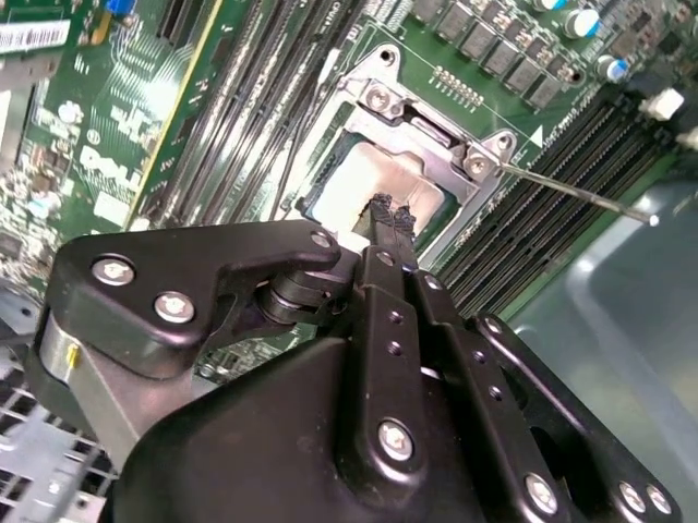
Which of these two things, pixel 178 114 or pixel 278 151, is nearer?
pixel 178 114

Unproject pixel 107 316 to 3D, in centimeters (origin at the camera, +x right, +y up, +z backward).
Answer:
(-3.6, -0.9, -6.5)

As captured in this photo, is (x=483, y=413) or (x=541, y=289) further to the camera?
(x=541, y=289)

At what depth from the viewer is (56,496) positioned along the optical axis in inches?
8.48

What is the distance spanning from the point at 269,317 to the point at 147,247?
3.7 centimetres

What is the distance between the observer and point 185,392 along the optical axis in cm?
7.1

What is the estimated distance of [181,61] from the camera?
15.8 cm

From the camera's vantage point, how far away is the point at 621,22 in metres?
0.146

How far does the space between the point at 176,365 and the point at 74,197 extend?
0.155m

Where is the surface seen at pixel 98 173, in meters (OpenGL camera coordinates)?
(-0.105, 0.036, -0.181)

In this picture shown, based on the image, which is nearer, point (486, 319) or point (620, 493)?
point (620, 493)

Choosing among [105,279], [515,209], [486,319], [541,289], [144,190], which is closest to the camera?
[105,279]

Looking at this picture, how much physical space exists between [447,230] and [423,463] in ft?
0.444

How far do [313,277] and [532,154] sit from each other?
4.43 inches

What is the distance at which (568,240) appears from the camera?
7.29 inches

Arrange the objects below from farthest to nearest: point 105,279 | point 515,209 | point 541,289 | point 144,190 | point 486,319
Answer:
point 541,289 > point 515,209 > point 144,190 > point 486,319 > point 105,279

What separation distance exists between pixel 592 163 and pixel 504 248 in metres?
0.048

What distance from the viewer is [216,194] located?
0.180 m

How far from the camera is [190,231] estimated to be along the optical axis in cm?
9.0

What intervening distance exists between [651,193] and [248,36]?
0.170 m

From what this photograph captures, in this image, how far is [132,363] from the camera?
68mm

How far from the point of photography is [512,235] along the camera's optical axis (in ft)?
0.606

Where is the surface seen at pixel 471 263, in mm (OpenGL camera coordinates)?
(56, -2, -195)
